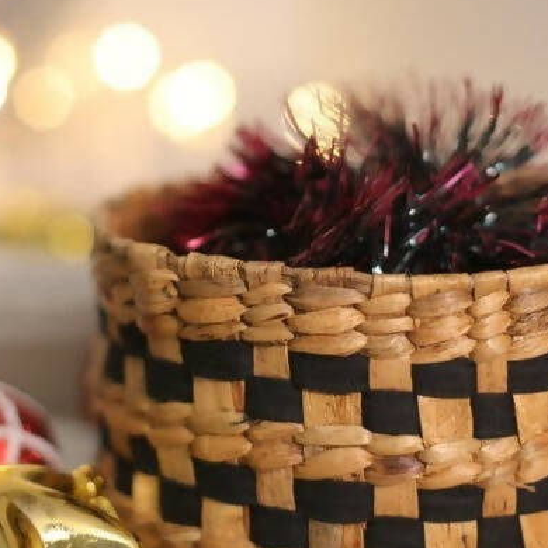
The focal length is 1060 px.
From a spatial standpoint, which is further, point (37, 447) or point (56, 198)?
point (56, 198)

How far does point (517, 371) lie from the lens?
1.58 feet

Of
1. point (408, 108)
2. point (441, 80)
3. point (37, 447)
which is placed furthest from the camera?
point (441, 80)

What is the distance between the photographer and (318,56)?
1127 millimetres

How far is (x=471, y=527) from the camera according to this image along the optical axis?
0.49 meters

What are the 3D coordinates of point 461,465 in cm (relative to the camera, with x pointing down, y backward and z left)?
(9, -48, -9)

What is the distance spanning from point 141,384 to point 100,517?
76 mm

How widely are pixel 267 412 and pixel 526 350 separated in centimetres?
12

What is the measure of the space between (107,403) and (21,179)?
1.87 feet

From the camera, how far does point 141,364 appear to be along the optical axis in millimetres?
538

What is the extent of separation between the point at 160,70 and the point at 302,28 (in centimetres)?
16

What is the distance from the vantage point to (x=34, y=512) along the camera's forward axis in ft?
1.55

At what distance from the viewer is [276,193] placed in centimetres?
59

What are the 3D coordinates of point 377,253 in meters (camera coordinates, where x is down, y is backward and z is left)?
(-0.01, -0.53, -0.05)

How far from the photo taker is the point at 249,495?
504 mm

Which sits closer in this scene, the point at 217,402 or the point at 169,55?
the point at 217,402

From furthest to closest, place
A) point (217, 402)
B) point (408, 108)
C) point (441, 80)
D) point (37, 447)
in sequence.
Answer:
point (441, 80) > point (408, 108) > point (37, 447) > point (217, 402)

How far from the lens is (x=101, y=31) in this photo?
1077 millimetres

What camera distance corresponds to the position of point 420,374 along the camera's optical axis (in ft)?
1.56

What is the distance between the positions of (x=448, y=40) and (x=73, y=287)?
452 millimetres

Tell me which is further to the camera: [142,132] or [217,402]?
[142,132]

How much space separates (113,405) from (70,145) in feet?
1.93

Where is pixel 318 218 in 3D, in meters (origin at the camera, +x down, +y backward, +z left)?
(-0.03, -0.53, -0.02)
